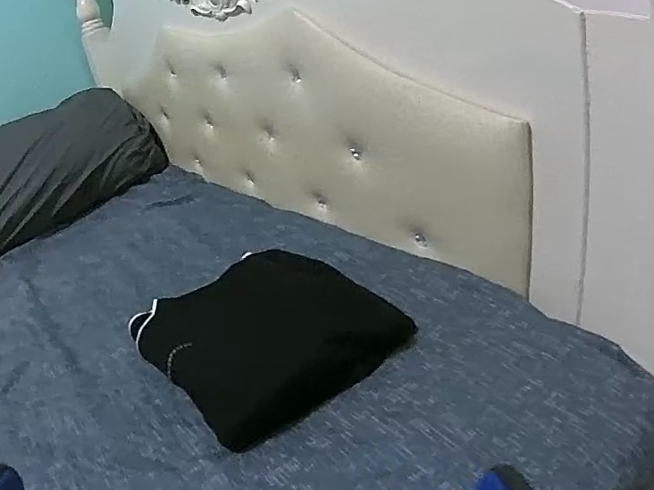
Scanning sideways across the image, starting from which edge, left or right, would the long dark grey pillow at x=36, y=170 turn up sooner?

Left.

Looking at this photo's reflection in a mirror, which side of the picture is the long dark grey pillow at x=36, y=170 on, left or right?

Right.

